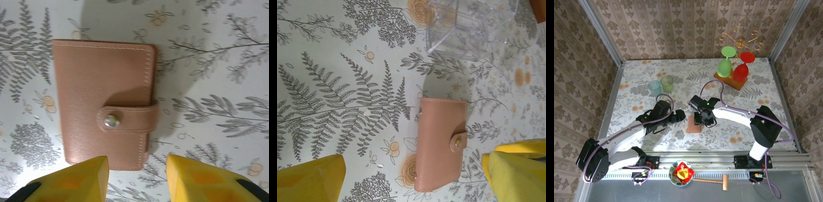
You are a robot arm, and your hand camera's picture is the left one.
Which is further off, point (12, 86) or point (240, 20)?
point (12, 86)

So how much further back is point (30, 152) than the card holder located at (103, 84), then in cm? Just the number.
6.7

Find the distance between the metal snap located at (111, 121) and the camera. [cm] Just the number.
11.6

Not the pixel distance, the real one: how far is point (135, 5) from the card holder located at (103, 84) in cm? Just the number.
6.0

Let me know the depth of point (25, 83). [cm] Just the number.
15.1

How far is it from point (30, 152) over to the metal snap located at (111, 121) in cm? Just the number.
12.6

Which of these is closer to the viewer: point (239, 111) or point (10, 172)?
point (239, 111)

